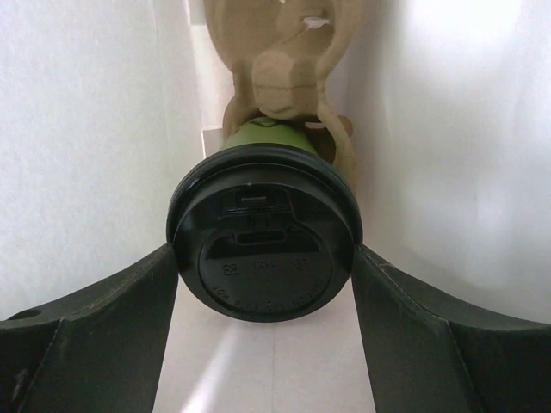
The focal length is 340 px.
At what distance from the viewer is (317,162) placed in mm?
138

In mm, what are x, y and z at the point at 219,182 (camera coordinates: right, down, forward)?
(-23, -11, 130)

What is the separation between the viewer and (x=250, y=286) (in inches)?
5.76

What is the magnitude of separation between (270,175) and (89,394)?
8.7 cm

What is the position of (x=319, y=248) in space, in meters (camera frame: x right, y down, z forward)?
(0.017, 0.015, 0.138)

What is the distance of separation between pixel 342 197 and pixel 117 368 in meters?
0.098

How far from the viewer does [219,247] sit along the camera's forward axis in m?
0.138

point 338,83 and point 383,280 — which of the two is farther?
point 338,83

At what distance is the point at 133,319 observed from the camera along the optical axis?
0.099 metres

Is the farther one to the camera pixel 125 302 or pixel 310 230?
pixel 310 230

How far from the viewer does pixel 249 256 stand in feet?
0.458

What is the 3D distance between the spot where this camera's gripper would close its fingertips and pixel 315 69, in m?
0.098

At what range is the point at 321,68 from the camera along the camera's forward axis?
0.566 feet

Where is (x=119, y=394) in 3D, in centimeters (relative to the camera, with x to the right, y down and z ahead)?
(-4.3, 5.0, 9.1)

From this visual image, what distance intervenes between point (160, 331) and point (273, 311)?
2.01 inches

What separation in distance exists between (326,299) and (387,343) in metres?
0.056

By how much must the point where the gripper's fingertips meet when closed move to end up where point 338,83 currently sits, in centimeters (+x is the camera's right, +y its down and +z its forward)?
(4.9, -10.8, 8.8)

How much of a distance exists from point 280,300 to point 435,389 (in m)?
0.087

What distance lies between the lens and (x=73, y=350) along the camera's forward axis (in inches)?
2.78

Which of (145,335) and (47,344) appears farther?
(145,335)

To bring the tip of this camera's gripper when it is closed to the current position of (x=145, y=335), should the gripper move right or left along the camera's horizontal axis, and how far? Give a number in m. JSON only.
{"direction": "left", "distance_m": 0.037}

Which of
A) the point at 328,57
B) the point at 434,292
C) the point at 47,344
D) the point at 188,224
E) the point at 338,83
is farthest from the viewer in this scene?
the point at 338,83

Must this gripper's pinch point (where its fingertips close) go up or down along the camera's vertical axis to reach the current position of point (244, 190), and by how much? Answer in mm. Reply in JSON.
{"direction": "up", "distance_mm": 26}

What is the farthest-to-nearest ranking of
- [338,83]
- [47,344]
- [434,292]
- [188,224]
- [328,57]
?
[338,83] > [328,57] > [188,224] > [434,292] > [47,344]

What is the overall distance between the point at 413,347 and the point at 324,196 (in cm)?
6.7

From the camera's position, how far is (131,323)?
0.322ft

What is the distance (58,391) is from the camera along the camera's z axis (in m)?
0.067
